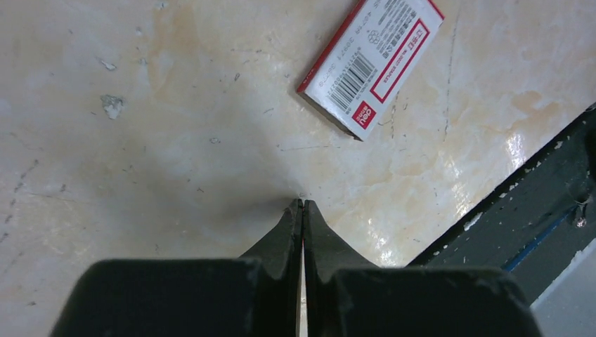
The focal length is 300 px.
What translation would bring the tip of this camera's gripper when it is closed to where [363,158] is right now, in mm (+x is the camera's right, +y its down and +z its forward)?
(32, -25, 13)

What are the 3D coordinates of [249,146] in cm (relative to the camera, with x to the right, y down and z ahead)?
(-2.4, -1.0, 13.6)

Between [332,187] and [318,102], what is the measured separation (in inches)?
1.85

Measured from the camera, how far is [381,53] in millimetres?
138

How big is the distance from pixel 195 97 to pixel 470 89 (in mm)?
157

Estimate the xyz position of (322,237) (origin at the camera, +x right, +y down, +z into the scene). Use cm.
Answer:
(0.6, 2.2, 9.6)

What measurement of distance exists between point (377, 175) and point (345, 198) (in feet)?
0.074

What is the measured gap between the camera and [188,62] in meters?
0.119

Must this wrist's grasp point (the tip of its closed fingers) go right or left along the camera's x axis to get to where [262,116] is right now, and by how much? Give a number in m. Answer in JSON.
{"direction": "left", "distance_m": 0.018}

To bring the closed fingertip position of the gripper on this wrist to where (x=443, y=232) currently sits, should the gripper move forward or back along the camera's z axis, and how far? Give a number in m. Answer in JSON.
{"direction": "forward", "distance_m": 0.050}

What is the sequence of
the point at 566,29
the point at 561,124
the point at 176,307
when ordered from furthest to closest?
the point at 561,124 → the point at 566,29 → the point at 176,307

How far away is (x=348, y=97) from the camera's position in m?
0.136

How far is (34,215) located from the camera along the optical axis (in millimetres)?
110

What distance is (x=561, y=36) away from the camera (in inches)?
8.02

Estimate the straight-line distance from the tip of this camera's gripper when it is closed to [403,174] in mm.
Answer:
65

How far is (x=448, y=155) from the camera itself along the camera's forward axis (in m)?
0.186

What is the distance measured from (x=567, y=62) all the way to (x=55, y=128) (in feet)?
0.987

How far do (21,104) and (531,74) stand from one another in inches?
10.62

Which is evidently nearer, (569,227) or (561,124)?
(561,124)

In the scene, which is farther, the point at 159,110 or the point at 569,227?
the point at 569,227

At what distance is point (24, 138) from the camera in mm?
104

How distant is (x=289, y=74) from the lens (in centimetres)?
13.6

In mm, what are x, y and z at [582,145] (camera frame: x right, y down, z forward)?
(221, -18, 237)

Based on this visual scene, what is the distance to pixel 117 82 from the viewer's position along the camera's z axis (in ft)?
0.365

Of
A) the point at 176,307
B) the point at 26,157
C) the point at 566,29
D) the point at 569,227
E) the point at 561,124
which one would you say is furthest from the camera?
the point at 569,227

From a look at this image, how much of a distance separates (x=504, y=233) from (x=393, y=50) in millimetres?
170
